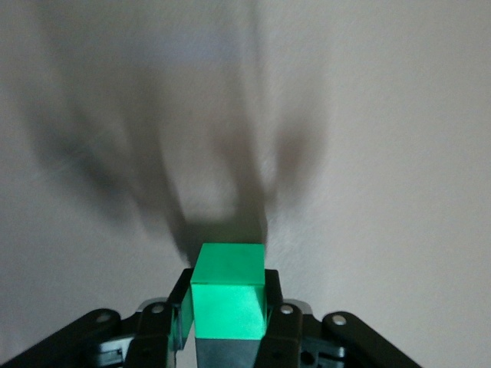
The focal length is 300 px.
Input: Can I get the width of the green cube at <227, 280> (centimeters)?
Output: Around 3.2 centimeters.
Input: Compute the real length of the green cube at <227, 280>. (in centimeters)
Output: Around 4.6 centimeters.
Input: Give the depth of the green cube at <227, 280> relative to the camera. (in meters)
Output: Around 0.132 meters.
